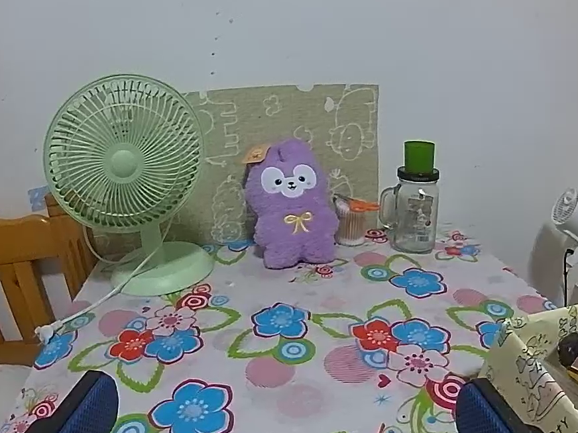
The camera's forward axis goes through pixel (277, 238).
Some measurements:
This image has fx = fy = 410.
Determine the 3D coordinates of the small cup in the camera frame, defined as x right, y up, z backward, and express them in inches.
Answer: (4.7, 2.4, -28.0)
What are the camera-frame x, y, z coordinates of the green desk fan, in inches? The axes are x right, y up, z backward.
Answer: (-7.7, 3.6, -19.3)
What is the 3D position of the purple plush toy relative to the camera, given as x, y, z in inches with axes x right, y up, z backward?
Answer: (0.7, 3.1, -25.4)
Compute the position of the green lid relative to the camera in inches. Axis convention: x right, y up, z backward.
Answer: (8.7, 6.6, -24.7)
